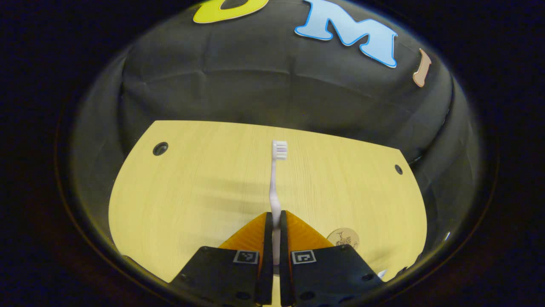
closer one? the toothbrush @ column 275, row 200 / the surface at column 366, row 215
[A] the surface at column 366, row 215
[B] the toothbrush @ column 275, row 200
[B] the toothbrush @ column 275, row 200

Report the depth value at the surface at column 353, row 67.
[A] 24.6 in
[B] 12.1 in
[C] 5.9 in
[B] 12.1 in

Let me know the depth of the surface at column 290, row 153.
[A] 14.9 in
[B] 9.3 in
[A] 14.9 in

Which is the more distant of the surface at column 298, row 73 and the surface at column 207, row 195?
[A] the surface at column 298, row 73
[B] the surface at column 207, row 195
[A] the surface at column 298, row 73

